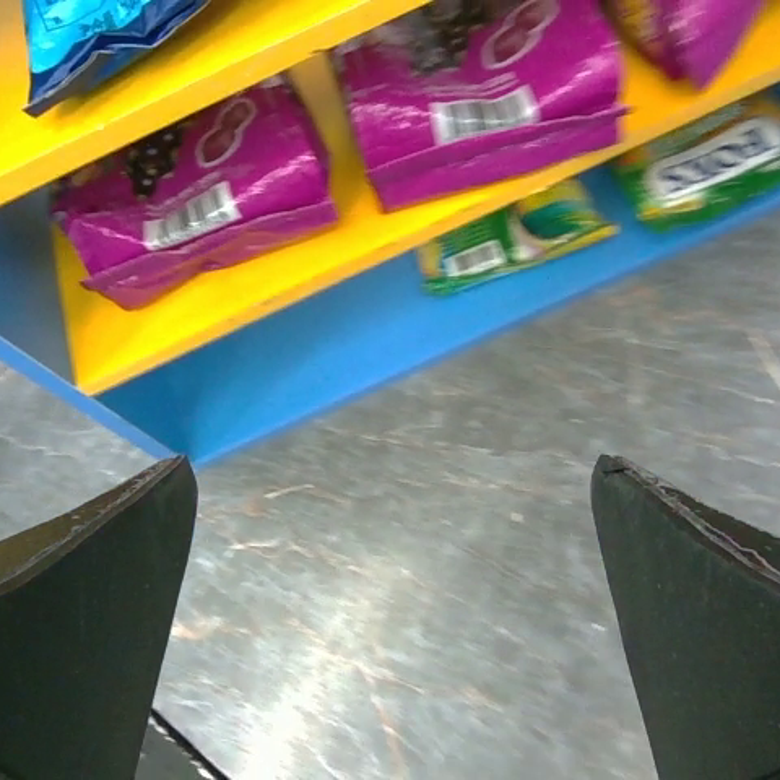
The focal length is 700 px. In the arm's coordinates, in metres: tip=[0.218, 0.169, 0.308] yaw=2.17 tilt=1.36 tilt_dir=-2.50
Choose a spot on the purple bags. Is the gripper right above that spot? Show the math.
Purple bags: at (194, 195)
Going straight down, the gripper lands at: (510, 646)
Offset right in the picture ≈ -0.121 m
Offset up in the picture ≈ 0.186 m
Picture right, in the arm's axes = (cos(yaw), sin(yaw)) = (cos(2.17), sin(2.17)) = (-0.564, 0.826)
Picture up, in the arm's axes = (-sin(yaw), cos(yaw)) = (-0.826, -0.564)
Move = offset right × picture right + offset up × picture up = -0.121 × (-0.564, 0.826) + 0.186 × (-0.826, -0.564) = (-0.085, -0.205) m
Target = tip + move = (0.218, 0.169) + (-0.085, -0.205) = (0.133, -0.036) m
Length of the move = √((-0.085)² + (-0.205)²) = 0.222 m
Lined up (within 0.02 m)? 0.222 ≥ 0.02, so no
